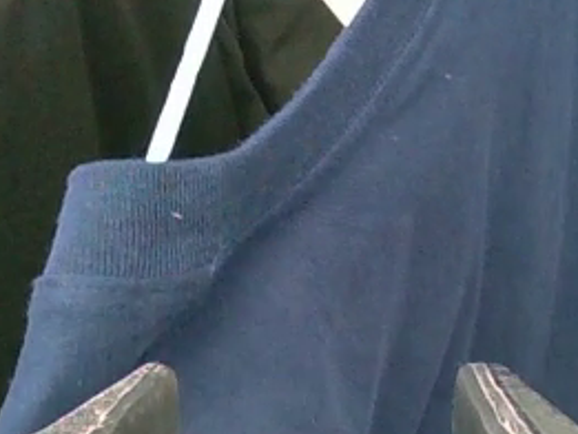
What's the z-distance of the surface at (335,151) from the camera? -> 21.5 cm
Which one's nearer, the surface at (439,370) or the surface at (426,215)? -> the surface at (426,215)
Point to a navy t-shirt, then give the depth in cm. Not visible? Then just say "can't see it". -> (406,251), 25.7 cm
